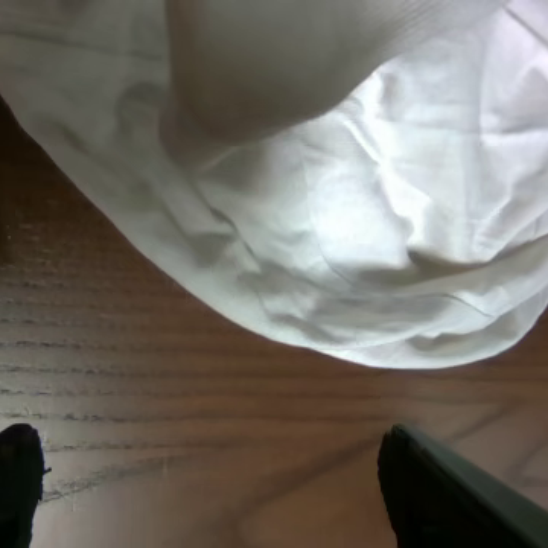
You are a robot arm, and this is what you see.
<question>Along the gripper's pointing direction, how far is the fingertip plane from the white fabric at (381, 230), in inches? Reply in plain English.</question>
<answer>The along-axis distance from the fingertips to the white fabric at (381, 230) works out to 3.8 in.</answer>
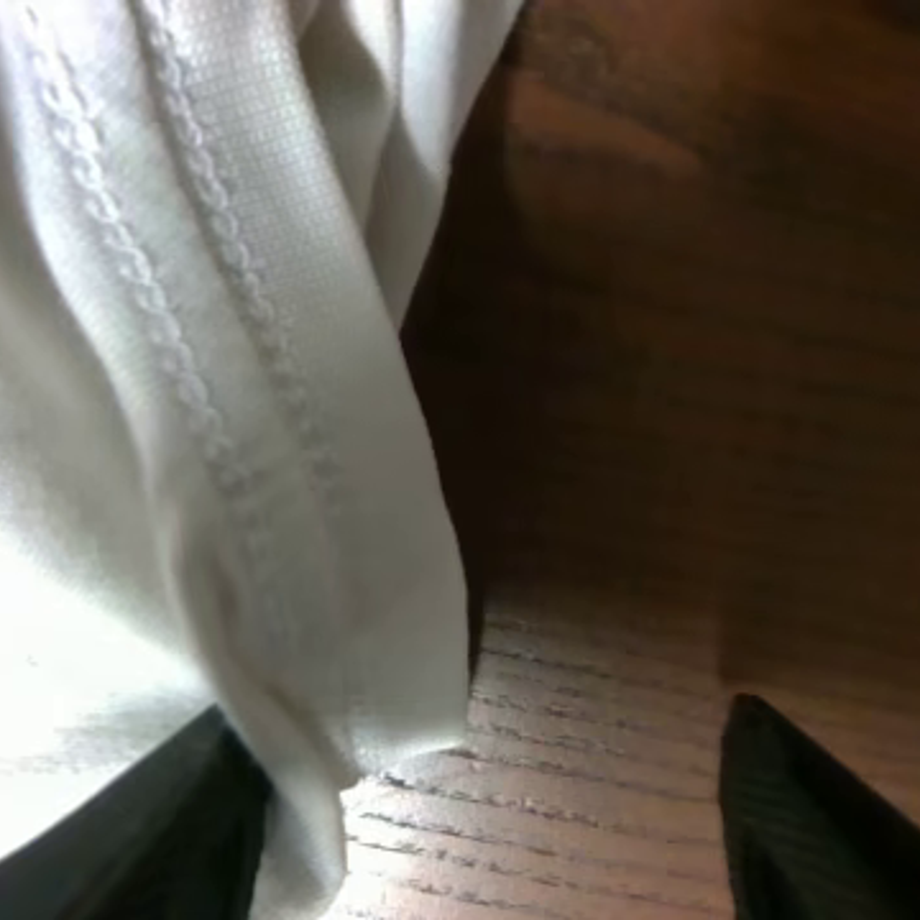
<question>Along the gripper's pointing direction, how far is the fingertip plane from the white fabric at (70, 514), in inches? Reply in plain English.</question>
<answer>The along-axis distance from the fingertips to the white fabric at (70, 514) works out to 0.4 in.</answer>
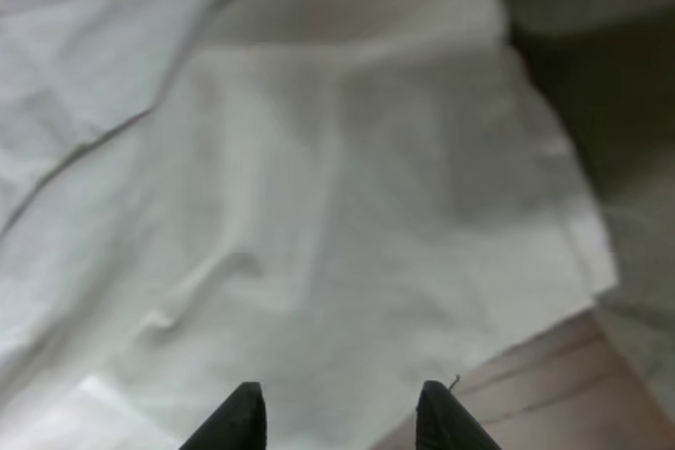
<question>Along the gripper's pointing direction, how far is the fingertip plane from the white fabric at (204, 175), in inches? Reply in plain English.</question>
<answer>The along-axis distance from the fingertips to the white fabric at (204, 175) works out to 3.0 in.</answer>
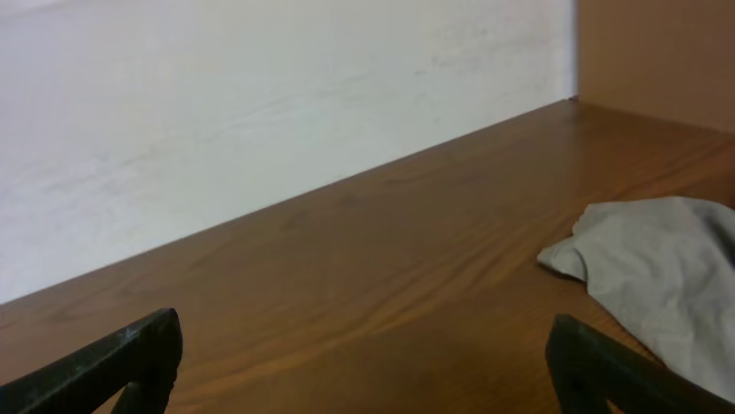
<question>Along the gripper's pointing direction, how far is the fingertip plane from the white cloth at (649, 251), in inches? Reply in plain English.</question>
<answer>The along-axis distance from the fingertips to the white cloth at (649, 251) works out to 6.9 in.</answer>
